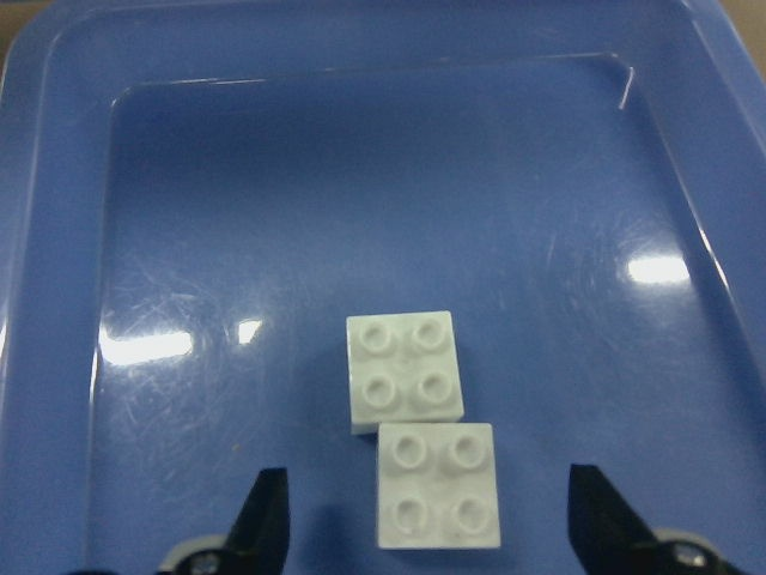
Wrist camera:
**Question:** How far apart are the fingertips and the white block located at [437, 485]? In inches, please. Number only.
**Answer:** 0.4

